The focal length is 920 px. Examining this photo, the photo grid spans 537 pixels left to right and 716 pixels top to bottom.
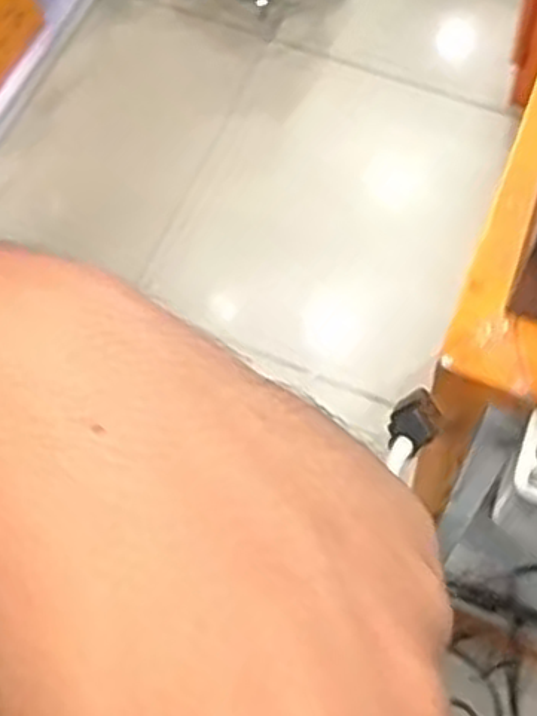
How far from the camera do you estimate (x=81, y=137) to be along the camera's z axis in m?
1.81

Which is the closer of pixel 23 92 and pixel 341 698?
pixel 341 698

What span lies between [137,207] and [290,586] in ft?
5.34

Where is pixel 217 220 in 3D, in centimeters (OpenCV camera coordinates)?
(-9.3, -25.9, 170.7)

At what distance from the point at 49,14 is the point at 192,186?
0.55m

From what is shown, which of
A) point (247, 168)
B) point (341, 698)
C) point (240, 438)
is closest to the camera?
point (341, 698)

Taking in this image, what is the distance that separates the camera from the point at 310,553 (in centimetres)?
16.7

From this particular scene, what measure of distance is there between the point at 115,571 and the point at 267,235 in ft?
5.19

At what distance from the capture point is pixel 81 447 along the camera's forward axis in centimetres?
16.2

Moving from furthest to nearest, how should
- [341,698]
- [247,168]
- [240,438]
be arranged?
[247,168] > [240,438] > [341,698]

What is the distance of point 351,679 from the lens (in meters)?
0.16

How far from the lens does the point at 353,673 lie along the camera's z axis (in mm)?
157

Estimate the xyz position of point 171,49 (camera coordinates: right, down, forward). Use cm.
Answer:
(-19.7, -62.4, 180.6)

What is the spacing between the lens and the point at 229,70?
72.34 inches

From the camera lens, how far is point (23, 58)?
5.866ft

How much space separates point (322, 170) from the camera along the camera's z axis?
1.74 meters

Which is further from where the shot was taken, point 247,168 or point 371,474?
point 247,168

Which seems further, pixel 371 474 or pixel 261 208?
pixel 261 208

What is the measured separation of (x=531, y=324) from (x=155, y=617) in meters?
0.28

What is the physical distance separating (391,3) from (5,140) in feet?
2.74

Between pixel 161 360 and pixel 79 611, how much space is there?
0.04 m

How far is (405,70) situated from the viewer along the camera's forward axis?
1.78 meters

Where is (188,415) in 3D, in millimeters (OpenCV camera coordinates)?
(-14, 9, 173)
